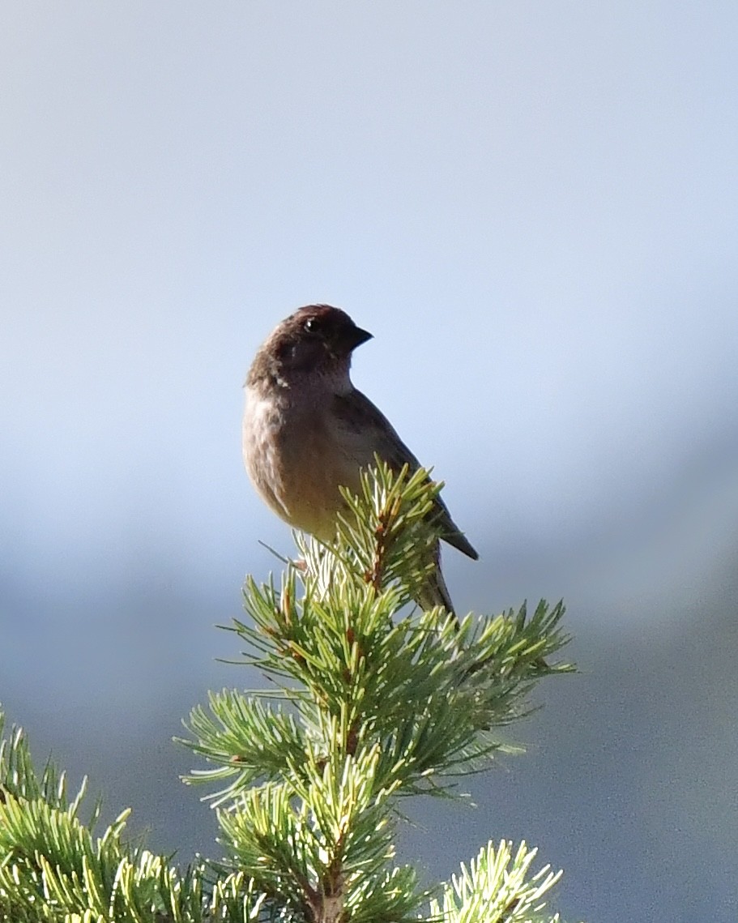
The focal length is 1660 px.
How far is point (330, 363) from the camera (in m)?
0.667
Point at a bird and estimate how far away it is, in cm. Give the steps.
Location: (323, 432)
Edge pixels: (273, 330), (425, 609)
Apparent span = √((425 − 273)² + (609 − 330)²) = 318 px
Real span ≈ 12.3 cm
Distance = focal length × real span / apparent span = 1660 × 12.3 / 318 = 64.2 cm
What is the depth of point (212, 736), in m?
0.426
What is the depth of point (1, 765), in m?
0.414
